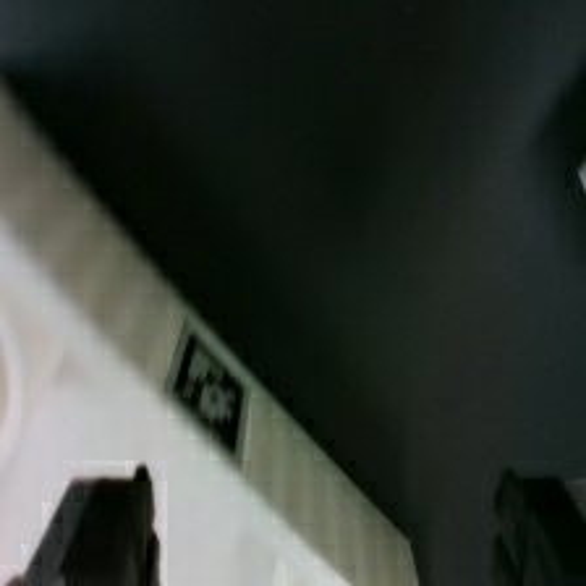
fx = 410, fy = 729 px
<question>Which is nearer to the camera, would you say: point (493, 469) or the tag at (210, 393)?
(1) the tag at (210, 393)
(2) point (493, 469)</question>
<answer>(1)</answer>
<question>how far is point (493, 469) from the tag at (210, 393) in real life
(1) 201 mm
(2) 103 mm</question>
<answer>(2)</answer>
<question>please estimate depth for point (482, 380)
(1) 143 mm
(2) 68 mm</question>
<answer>(1)</answer>
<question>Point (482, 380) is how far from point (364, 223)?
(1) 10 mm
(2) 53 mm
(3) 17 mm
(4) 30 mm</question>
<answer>(2)</answer>
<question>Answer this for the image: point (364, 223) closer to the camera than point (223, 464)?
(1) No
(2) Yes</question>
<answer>(1)</answer>
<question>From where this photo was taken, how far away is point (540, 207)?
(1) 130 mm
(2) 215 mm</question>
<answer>(1)</answer>
